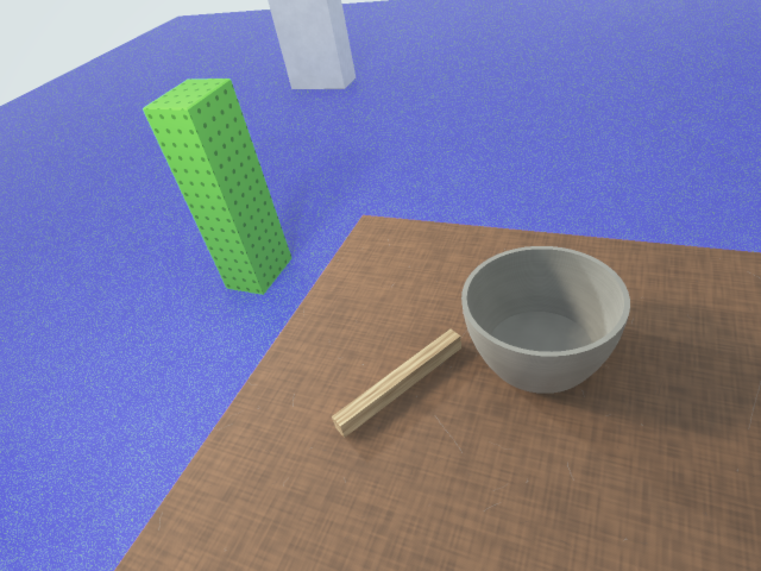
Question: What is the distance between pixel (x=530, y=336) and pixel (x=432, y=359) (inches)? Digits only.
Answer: 4

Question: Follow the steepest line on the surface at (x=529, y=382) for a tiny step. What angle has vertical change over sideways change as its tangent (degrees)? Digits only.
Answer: 71

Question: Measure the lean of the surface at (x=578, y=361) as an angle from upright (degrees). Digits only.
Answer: 5

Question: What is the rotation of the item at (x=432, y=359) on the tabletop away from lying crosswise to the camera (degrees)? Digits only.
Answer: 38

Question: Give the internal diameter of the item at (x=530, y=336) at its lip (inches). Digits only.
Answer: 5

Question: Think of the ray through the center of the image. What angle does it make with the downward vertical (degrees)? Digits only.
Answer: 50

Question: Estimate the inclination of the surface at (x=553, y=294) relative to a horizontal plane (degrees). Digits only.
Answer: 70

